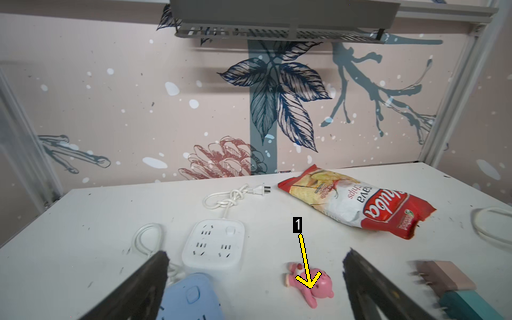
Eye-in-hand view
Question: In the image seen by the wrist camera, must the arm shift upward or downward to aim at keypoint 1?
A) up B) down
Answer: B

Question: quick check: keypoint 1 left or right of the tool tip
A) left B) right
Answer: B

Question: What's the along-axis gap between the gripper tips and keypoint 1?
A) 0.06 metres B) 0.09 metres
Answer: B

